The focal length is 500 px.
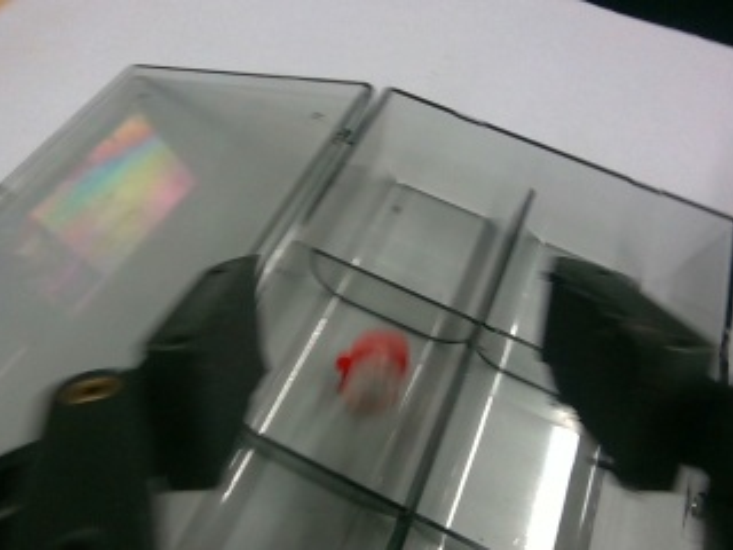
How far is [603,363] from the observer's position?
0.248 ft

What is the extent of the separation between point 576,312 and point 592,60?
8.92 inches

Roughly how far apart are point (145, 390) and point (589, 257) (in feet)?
0.57

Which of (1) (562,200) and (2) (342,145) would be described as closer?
(2) (342,145)

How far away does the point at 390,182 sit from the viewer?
0.673ft

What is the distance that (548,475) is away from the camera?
0.16m

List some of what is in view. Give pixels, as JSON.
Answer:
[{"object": "smoky clear plastic compartment box", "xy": [605, 216]}]

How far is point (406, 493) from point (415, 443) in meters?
0.01

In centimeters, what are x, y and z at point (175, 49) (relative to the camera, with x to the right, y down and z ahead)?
(-9.4, -11.1, 24.1)

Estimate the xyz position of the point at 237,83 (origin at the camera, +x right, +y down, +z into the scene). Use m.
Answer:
(-0.057, -0.084, 0.217)

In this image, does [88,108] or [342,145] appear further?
[88,108]

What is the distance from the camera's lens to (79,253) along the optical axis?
0.598 ft

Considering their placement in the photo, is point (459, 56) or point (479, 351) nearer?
point (479, 351)

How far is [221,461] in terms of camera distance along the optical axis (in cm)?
7.6

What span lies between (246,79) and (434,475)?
172mm

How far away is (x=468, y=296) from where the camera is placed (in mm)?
184

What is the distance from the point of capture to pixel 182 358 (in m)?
0.07

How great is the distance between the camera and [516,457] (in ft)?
0.53
